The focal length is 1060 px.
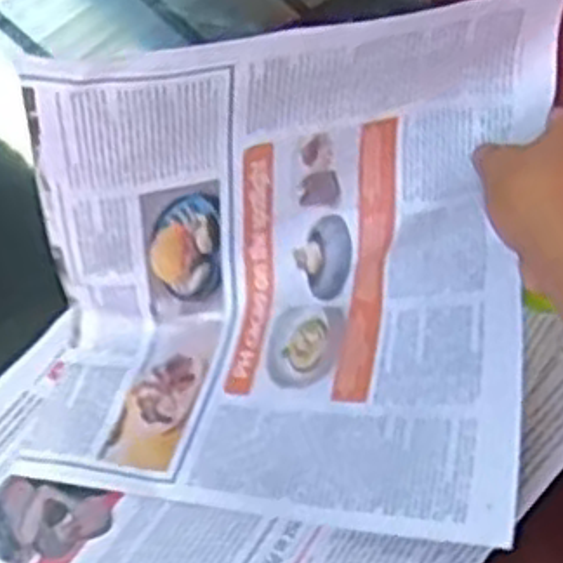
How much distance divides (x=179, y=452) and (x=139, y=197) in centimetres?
14.4

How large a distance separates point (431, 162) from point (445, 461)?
17.3cm

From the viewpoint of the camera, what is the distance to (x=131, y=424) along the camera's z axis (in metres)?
0.615

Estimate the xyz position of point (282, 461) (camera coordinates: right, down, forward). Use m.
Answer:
(0.001, 0.097, 0.573)

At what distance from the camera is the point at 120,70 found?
51.0cm

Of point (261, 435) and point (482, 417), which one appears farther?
point (261, 435)

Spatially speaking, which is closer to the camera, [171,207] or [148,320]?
[171,207]

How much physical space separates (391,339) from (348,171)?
0.101 m

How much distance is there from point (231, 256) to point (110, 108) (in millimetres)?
136

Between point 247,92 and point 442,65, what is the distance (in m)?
0.111

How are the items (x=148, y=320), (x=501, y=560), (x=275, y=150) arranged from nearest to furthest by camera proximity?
(x=501, y=560)
(x=275, y=150)
(x=148, y=320)

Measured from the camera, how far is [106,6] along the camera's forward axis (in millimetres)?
2129

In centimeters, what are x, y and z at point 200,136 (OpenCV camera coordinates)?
(-4.2, -7.5, 54.8)

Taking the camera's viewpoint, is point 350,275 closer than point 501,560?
No

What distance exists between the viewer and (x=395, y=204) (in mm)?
613

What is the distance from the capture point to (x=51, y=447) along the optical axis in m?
0.619

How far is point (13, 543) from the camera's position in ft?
1.906

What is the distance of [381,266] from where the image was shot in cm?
60.1

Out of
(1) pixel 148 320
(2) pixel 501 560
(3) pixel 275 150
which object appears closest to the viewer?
(2) pixel 501 560

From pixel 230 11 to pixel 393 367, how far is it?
6.267 ft

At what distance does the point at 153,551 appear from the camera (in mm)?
553

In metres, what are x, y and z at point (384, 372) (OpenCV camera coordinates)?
(0.056, 0.050, 0.576)

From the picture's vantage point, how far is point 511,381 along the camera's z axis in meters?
0.524
